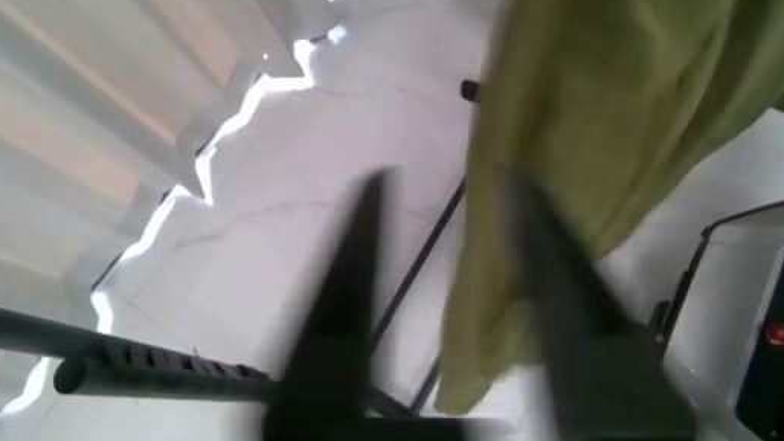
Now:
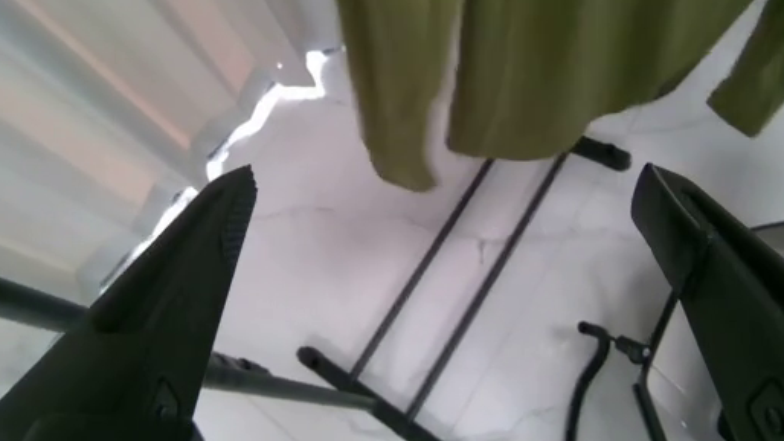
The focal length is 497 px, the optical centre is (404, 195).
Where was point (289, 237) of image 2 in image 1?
[283, 232]
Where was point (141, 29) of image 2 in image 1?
[118, 22]
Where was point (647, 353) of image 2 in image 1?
[660, 337]
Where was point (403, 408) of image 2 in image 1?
[407, 402]
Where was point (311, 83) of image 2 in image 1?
[300, 73]
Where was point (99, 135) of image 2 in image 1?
[80, 134]
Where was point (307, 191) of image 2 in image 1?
[300, 185]
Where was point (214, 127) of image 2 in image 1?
[200, 123]
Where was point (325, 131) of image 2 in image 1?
[316, 122]
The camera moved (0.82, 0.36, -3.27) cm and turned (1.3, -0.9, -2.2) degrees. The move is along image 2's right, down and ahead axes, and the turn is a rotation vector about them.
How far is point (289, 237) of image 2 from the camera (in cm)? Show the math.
Match in image 1: (283, 232)
Lens distortion: small
Without the rotation = (283, 232) rotated by (-1.3, 0.9, 2.2) degrees = (289, 239)
Shift in y = 239 − 237 = 2 px, too small to triangulate
Depth by eye ≈ 120.8 cm
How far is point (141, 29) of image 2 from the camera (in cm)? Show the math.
Match in image 1: (118, 22)
Lens distortion: small
Without the rotation = (118, 22) rotated by (-1.3, 0.9, 2.2) degrees = (137, 25)
Shift in x = 137 − 141 = -4 px, too small to triangulate
Depth by eye ≈ 101.8 cm
